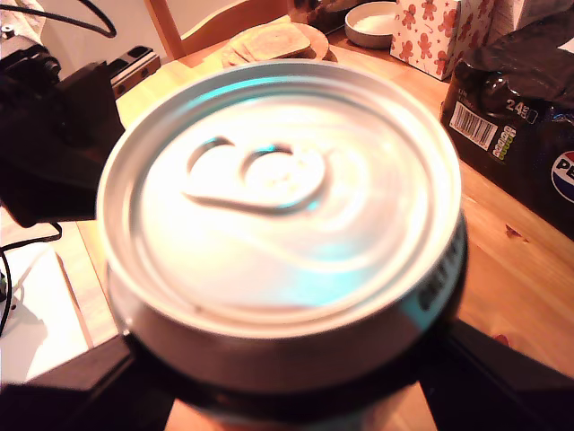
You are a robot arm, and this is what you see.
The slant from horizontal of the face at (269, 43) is 2 degrees.
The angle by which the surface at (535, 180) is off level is 88 degrees.
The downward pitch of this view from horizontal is 50 degrees.
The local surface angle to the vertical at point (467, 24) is 0 degrees.
